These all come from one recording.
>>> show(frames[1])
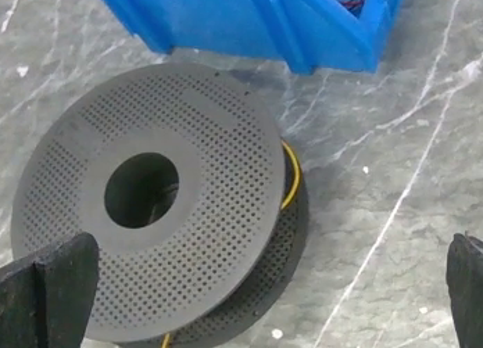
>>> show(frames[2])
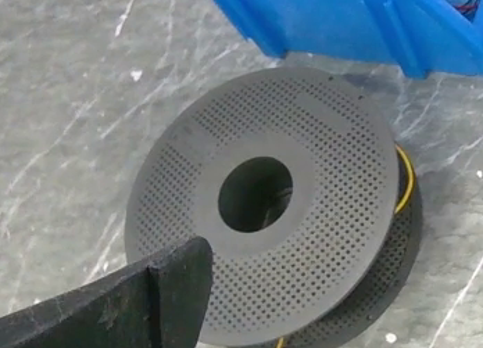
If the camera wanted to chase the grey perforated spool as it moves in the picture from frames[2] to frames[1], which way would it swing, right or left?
left

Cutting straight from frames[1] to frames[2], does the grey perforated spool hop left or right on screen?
right

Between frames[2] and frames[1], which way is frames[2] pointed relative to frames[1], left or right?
left

